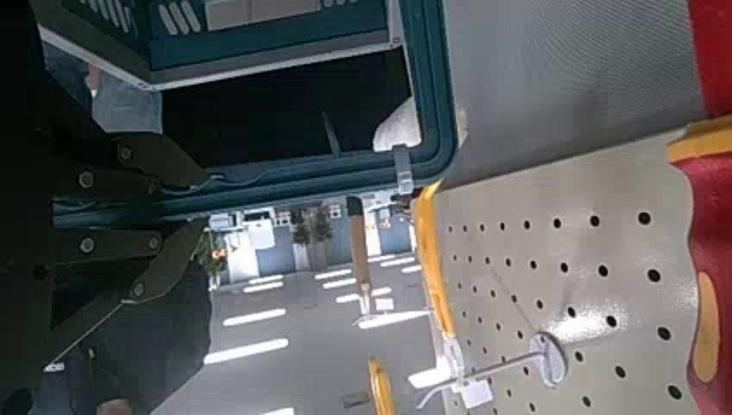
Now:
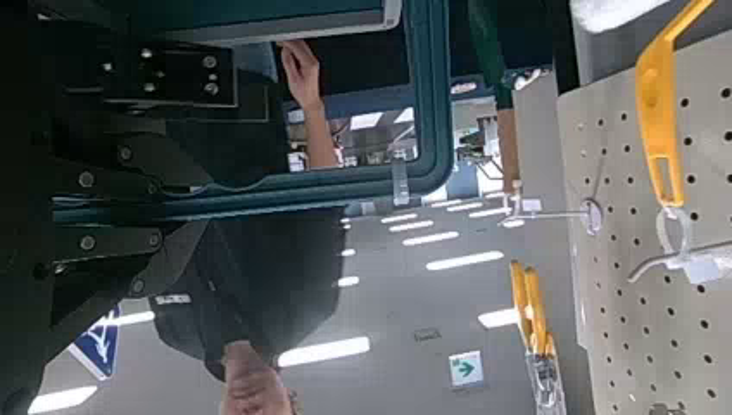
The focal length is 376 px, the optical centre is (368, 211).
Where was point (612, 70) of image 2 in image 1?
[452, 181]
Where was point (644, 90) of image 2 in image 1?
[422, 234]
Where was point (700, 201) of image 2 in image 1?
[500, 315]
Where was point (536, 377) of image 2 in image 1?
out of view
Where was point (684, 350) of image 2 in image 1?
out of view
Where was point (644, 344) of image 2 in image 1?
out of view
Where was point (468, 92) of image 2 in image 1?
hidden
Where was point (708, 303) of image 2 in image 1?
[514, 407]
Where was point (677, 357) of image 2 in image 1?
out of view
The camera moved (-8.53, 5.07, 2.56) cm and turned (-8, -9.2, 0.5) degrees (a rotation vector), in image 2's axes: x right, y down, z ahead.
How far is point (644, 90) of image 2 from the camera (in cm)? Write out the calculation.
In image 1: (422, 234)
Lens distortion: small
Corrected for the turn = (422, 234) rotated by (8, 9.2, -0.5) degrees = (486, 180)
Shift in x = 486 - 644 = -158 px
Pixels from centre = 486 - 368 = 118 px
Depth = (focal length * move right - pixels from centre * move ahead) / shift = (376 * (-8.53) - 118 * 2.56) / (-158) = (-3207.28 - 302.08) / (-158) = -3509.36 / (-158) = 22.2 cm
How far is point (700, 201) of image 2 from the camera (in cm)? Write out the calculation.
In image 1: (500, 315)
Lens distortion: small
Corrected for the turn = (500, 315) rotated by (8, 9.2, -0.5) degrees = (568, 264)
Shift in x = 568 - 700 = -132 px
Pixels from centre = 568 - 368 = 200 px
Depth = (focal length * move right - pixels from centre * move ahead) / shift = (376 * (-8.53) - 200 * 2.56) / (-132) = (-3207.28 - 512) / (-132) = -3719.28 / (-132) = 28.2 cm
